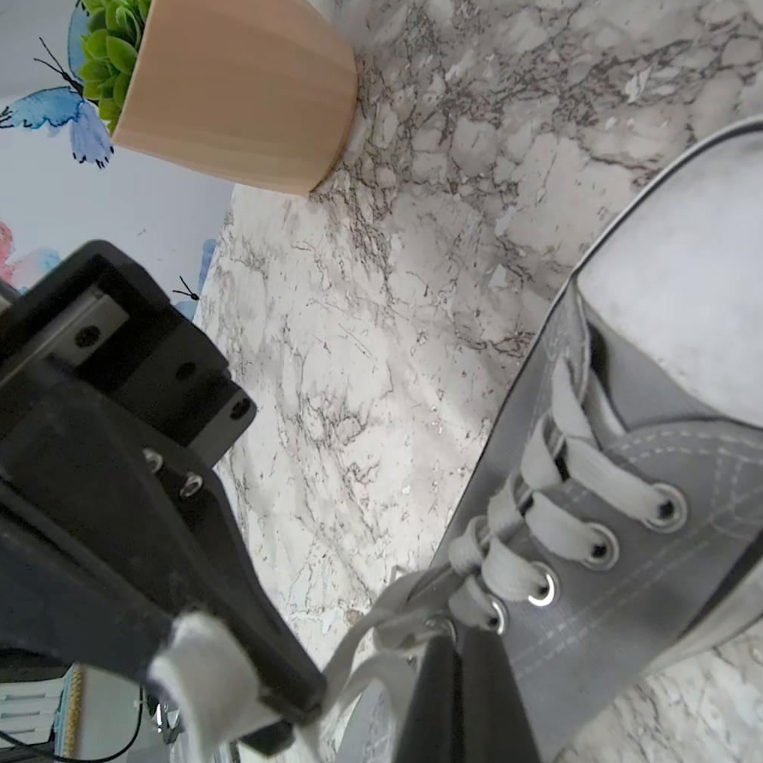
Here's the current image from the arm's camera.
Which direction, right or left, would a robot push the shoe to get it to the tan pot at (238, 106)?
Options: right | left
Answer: left
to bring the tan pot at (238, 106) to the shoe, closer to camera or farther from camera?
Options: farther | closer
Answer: closer
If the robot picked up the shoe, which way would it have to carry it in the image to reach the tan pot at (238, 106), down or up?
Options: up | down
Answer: up
